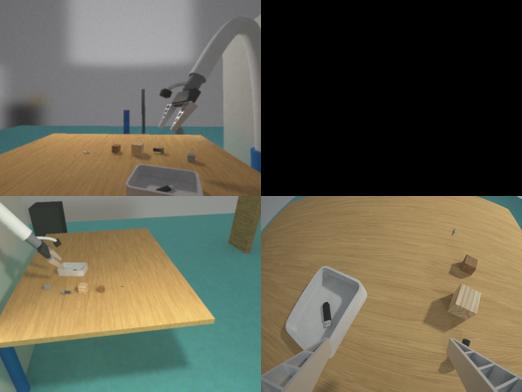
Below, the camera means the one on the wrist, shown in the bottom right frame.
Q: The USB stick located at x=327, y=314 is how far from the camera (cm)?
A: 23.6
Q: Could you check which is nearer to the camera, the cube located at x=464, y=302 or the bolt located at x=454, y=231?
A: cube
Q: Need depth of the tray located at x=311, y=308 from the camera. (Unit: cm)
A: 25.2
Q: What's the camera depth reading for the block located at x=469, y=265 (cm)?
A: 23.3
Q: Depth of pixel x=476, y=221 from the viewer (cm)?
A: 33.0
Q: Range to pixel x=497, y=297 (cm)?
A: 22.7
